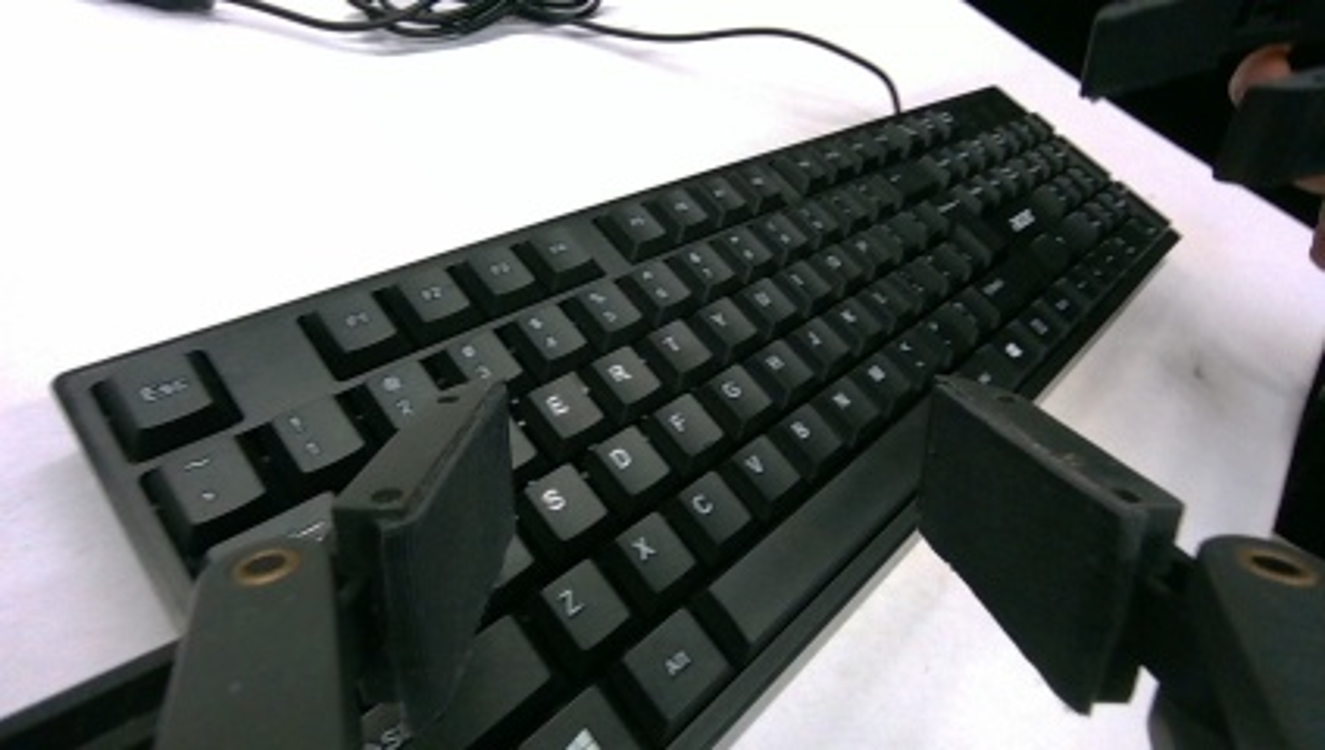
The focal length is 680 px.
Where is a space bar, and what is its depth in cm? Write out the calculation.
Pixel: (760, 592)
Edges: (803, 506), (850, 557)
Span in the image = sqrt((850 - 803)^2 + (557 - 506)^2) = 69 px
Physical span: about 1.6 cm
Distance from the camera = focal length * physical span / span in the image = 680 * 1.6 / 69 = 15.8 cm
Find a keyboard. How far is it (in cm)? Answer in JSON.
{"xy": [720, 323], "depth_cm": 18.8}
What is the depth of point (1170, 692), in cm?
6.2
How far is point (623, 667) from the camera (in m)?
0.13
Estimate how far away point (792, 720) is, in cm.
15.0
